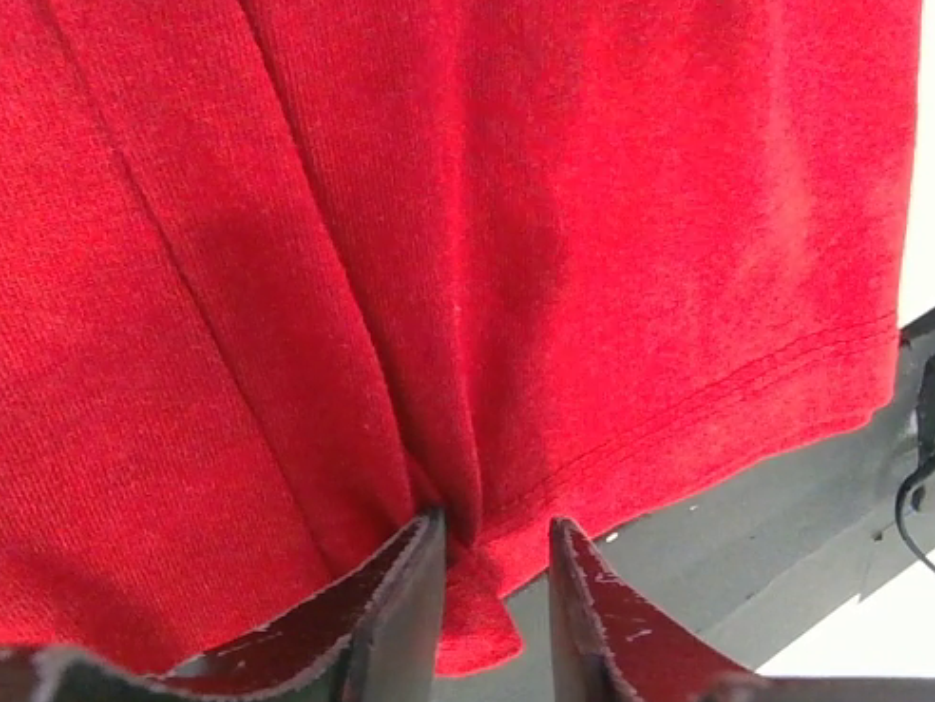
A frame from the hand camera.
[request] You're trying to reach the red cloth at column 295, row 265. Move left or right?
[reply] left
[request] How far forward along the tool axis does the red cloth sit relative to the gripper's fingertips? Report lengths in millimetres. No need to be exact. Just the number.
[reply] 9
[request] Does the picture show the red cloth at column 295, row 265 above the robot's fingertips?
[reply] yes
